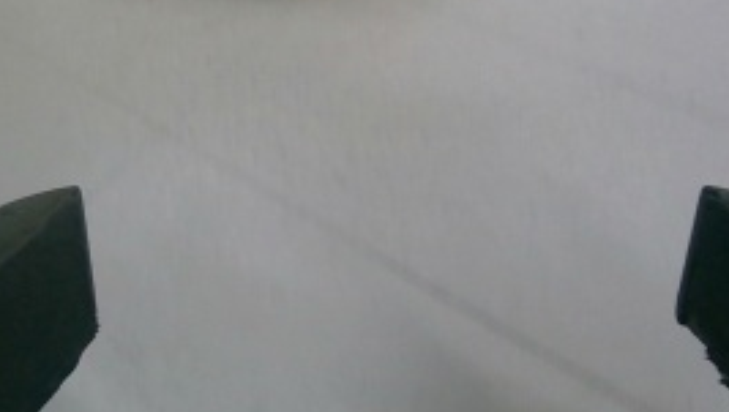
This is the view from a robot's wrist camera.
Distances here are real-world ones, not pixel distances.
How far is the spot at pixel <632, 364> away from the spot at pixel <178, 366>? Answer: 105mm or so.
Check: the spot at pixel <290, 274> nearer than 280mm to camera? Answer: yes
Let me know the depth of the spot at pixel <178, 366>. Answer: Roughly 140mm from the viewpoint.
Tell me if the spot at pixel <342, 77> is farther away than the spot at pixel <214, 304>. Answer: yes
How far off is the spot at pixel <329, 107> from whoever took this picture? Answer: Its depth is about 180mm.
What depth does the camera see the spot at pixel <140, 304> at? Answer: The spot at pixel <140, 304> sits about 148mm away.
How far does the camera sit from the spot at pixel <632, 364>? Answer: Looks like 141mm.
